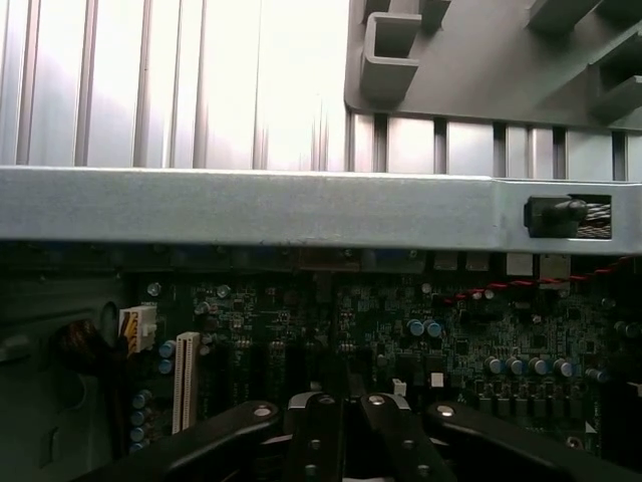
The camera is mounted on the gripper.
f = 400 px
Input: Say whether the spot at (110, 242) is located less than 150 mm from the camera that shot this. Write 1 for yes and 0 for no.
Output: 1
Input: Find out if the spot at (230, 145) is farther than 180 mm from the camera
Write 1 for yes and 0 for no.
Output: 1
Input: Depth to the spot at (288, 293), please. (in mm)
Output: approximately 234 mm
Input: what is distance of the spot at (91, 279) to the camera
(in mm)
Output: approximately 201 mm
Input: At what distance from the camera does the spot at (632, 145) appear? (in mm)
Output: approximately 261 mm
